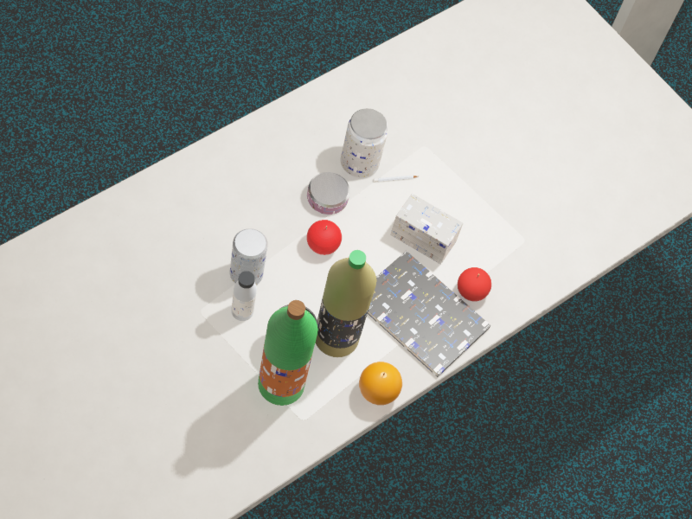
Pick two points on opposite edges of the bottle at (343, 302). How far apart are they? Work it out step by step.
Real size ≈ 8.4 cm
Endpoints: (322, 297), (368, 309)
Apparent size = √((368 − 322)² + (309 − 297)²) = 48 px
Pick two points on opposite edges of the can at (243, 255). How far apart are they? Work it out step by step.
Real size ≈ 6.1 cm
Endpoints: (232, 254), (264, 258)
Apparent size = √((264 − 232)² + (258 − 254)²) = 32 px
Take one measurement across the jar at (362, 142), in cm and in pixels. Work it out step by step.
Real size ≈ 7.9 cm
Endpoints: (345, 138), (383, 147)
Apparent size = √((383 − 345)² + (147 − 138)²) = 39 px
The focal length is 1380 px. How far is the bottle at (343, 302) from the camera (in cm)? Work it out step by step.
Distance from the camera = focal length × real size ÷ apparent size = 1380 × 8.4 ÷ 48 = 241.5 cm
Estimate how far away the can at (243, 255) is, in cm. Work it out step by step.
Distance from the camera = focal length × real size ÷ apparent size = 1380 × 6.1 ÷ 32 = 263.1 cm
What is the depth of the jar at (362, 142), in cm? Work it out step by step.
Distance from the camera = focal length × real size ÷ apparent size = 1380 × 7.9 ÷ 39 = 279.5 cm
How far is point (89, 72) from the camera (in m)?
3.84
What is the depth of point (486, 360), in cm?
354.7
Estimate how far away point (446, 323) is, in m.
2.68
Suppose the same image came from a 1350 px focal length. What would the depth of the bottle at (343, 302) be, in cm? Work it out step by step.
Distance from the camera = focal length × real size ÷ apparent size = 1350 × 8.4 ÷ 48 = 236.2 cm
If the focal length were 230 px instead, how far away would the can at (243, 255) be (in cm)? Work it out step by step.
Distance from the camera = focal length × real size ÷ apparent size = 230 × 6.1 ÷ 32 = 43.8 cm
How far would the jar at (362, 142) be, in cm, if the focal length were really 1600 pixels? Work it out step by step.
Distance from the camera = focal length × real size ÷ apparent size = 1600 × 7.9 ÷ 39 = 324.1 cm
